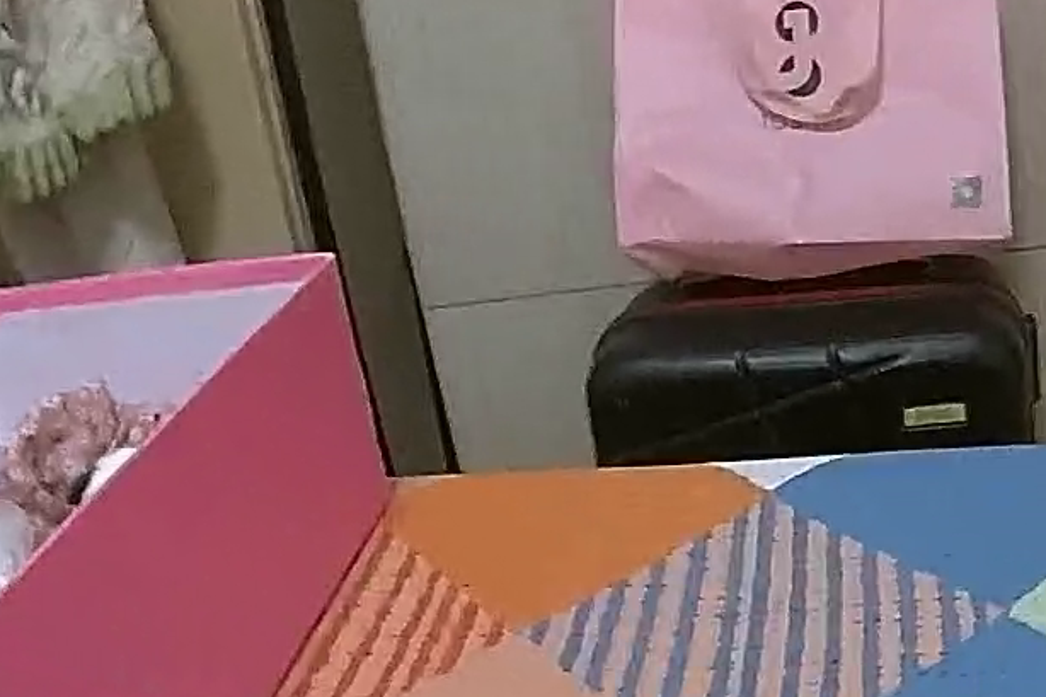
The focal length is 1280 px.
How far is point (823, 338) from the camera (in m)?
0.98
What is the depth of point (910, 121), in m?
0.97
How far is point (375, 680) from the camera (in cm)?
41.9
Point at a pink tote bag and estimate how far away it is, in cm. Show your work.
Location: (808, 97)
Edges: (615, 32), (997, 13)
Size in the image = sqrt((997 - 615)^2 + (32 - 13)^2) = 382 px
Real size: about 31.2 cm
Distance = focal length * real size / size in the image = 1280 * 31.2 / 382 = 104.5 cm
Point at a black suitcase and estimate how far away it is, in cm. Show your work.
Location: (902, 351)
Edges: (590, 373), (1035, 348)
Size in the image = sqrt((1035 - 590)^2 + (373 - 348)^2) = 446 px
Real size: about 35.4 cm
Distance = focal length * real size / size in the image = 1280 * 35.4 / 446 = 101.6 cm
